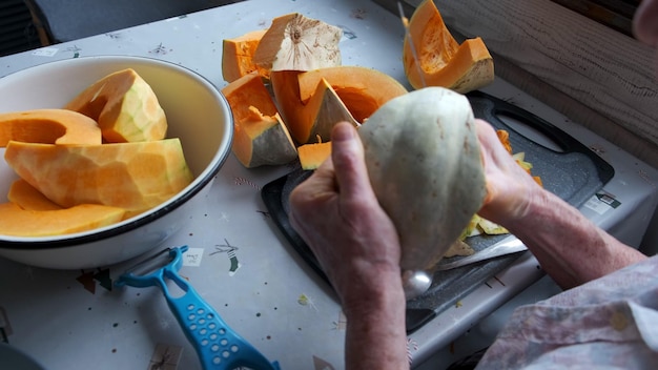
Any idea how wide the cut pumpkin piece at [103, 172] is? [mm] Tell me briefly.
Close to 67mm.
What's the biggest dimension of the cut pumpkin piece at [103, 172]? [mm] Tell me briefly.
It measures roughly 210mm.
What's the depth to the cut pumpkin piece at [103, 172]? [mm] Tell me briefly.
848mm.
